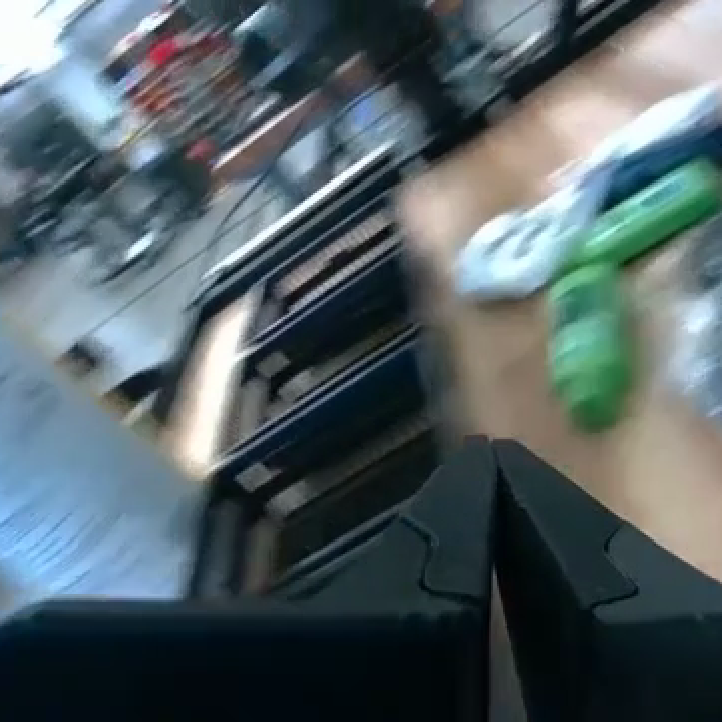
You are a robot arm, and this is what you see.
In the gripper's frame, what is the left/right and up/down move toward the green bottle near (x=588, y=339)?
2.5in to the right; 1.6in down.

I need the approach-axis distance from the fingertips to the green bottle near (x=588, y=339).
Approx. 8.0in.

